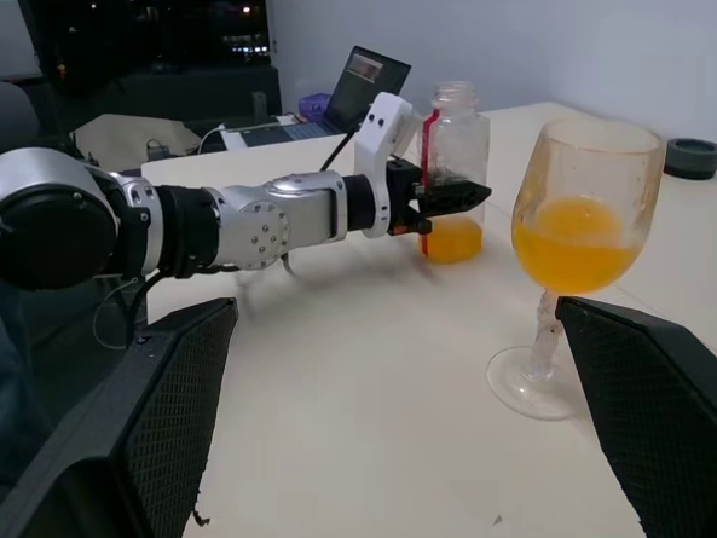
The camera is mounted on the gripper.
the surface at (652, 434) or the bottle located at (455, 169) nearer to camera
surface at (652, 434)
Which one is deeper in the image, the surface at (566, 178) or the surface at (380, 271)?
surface at (380, 271)
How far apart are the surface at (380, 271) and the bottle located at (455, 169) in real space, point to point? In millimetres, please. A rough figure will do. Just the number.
112
